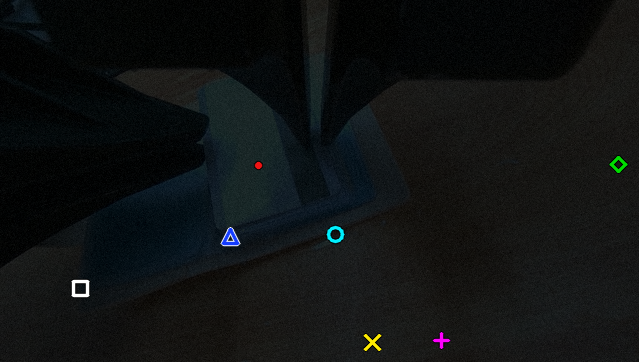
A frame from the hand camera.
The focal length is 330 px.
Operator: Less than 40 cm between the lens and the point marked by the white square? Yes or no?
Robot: yes
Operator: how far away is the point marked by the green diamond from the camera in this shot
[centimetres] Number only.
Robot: 10.8
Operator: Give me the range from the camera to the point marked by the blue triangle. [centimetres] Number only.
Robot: 14.4
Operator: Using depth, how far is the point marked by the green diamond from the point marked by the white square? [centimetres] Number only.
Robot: 23.6
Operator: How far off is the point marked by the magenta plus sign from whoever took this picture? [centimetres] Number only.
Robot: 10.4
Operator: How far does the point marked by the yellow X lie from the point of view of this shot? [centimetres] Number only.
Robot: 11.1
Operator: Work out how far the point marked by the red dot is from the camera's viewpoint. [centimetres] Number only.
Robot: 15.2
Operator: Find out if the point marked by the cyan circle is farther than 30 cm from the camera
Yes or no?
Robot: no
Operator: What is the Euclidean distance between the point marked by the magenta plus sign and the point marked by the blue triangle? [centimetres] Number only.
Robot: 9.1
